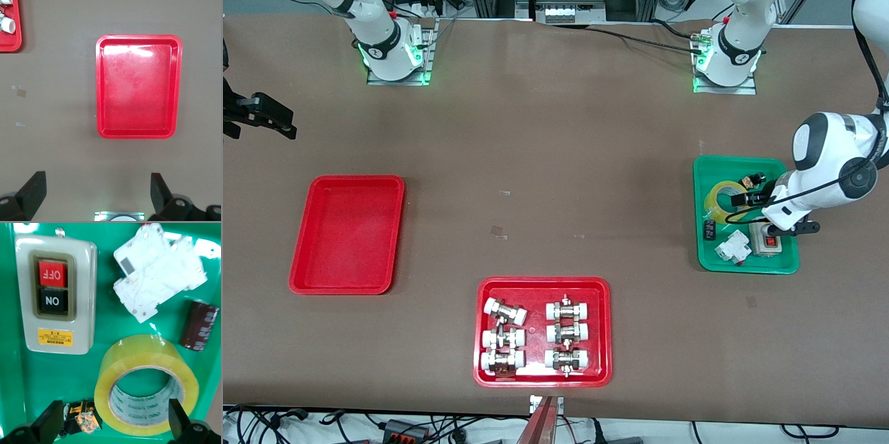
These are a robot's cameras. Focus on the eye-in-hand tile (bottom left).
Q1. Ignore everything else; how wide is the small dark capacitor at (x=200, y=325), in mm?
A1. 26 millimeters

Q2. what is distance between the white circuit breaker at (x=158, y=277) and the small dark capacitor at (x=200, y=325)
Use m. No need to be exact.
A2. 0.07 meters

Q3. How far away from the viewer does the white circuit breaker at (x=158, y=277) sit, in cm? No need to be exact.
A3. 16 centimeters

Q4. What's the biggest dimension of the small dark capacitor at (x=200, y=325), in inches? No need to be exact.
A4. 2 inches

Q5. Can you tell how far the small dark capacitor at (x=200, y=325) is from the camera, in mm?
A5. 183 millimeters

